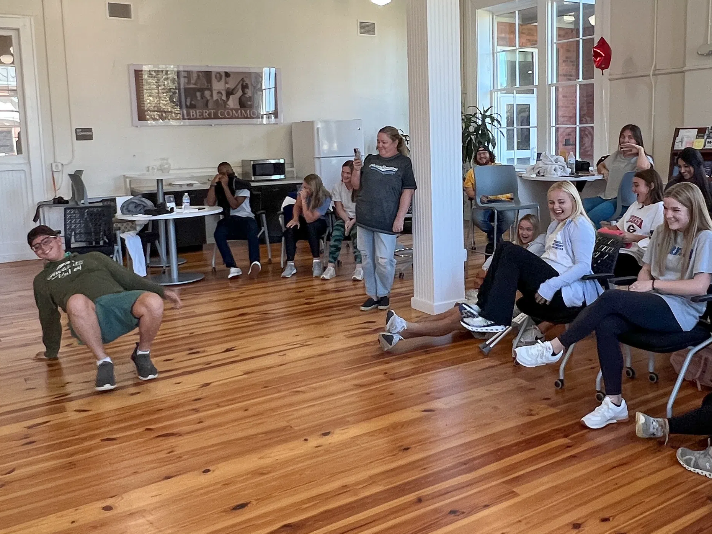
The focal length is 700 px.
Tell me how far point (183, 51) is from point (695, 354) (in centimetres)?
729

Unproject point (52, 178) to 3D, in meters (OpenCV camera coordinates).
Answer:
(-3.50, -1.04, 8.42)

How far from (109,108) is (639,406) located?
7210 mm

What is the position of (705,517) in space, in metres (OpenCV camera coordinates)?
(1.24, 0.89, 2.47)

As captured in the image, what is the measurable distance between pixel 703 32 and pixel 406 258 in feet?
12.5

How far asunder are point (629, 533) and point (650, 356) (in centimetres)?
182

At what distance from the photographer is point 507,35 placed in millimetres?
9951

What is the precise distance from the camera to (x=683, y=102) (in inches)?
284

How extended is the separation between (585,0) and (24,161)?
23.2ft

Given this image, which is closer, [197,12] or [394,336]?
[394,336]

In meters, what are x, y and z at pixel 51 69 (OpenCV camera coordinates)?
(-3.46, -2.28, 8.21)

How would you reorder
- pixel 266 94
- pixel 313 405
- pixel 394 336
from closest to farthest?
pixel 313 405 → pixel 394 336 → pixel 266 94

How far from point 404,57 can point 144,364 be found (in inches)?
289

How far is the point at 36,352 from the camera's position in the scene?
4.87 metres

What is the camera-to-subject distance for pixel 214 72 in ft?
29.6

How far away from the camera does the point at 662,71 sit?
24.1 feet

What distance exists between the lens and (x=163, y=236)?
23.1ft

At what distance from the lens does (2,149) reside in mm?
8227

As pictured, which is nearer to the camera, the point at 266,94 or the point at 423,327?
the point at 423,327

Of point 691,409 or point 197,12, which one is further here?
point 197,12

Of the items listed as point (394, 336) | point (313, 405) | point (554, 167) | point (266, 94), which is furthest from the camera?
point (266, 94)

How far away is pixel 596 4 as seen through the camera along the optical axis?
317 inches

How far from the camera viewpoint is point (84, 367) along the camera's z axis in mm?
4518
